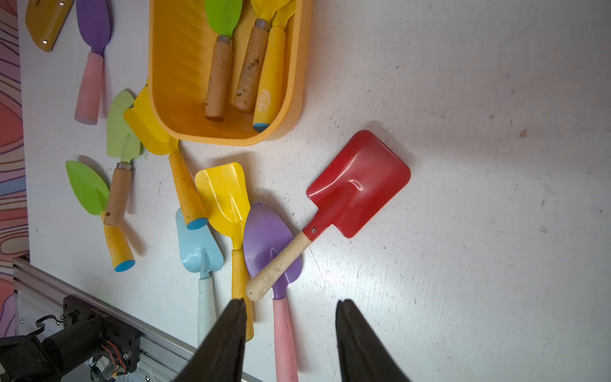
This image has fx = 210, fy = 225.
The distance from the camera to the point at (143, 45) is 0.310 m.
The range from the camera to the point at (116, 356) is 0.362 m.
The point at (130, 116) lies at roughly 0.308 m from the camera.
